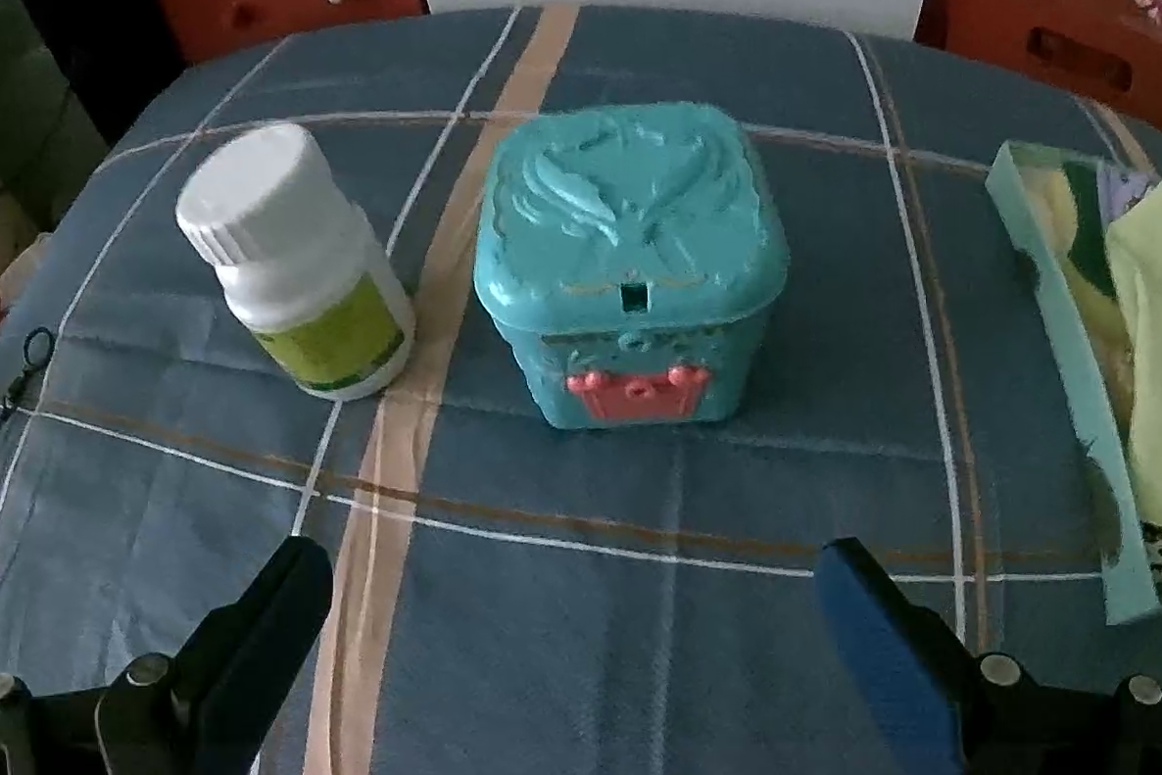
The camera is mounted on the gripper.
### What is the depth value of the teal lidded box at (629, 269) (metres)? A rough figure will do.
Its depth is about 0.14 m.

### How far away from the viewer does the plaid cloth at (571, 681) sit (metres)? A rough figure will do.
Somewhere near 0.17 m.

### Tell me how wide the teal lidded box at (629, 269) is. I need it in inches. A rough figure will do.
The teal lidded box at (629, 269): about 3 in.

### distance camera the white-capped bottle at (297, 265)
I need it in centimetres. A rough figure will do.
Maybe 17 cm.

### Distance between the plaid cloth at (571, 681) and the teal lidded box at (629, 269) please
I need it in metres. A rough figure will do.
I get 0.12 m.

